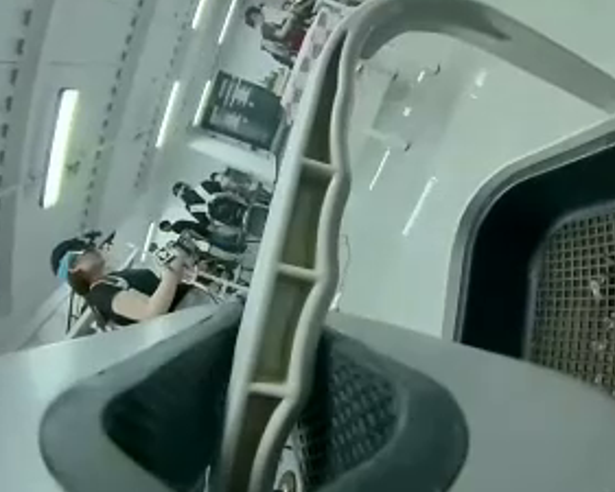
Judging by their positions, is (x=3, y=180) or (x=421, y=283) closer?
(x=421, y=283)

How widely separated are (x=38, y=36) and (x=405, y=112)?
287.7 centimetres

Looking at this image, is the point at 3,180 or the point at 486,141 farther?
the point at 3,180

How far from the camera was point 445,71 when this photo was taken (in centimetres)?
169.1

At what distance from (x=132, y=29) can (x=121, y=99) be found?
3.198 feet

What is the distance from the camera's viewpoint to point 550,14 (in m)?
0.928

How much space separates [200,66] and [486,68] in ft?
13.951

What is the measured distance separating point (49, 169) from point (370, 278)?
2.849 m

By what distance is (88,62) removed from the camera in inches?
107.64

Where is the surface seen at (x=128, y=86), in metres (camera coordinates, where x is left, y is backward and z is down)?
(2.402, -3.610, -2.031)

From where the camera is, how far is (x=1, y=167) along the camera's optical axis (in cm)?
215.8

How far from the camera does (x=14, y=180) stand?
2.237 metres

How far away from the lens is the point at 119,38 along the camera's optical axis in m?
3.089

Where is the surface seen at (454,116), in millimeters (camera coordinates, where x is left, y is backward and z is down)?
(-763, -1532, -614)

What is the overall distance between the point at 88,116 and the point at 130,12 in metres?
1.467

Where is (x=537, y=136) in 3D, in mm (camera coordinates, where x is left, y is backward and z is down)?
(-805, -994, -326)

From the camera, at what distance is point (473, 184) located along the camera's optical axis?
1292mm

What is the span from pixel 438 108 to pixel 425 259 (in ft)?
2.802

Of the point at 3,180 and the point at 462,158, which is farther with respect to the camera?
the point at 3,180

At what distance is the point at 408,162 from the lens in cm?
191.0

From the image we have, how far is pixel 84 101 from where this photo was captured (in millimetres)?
3049
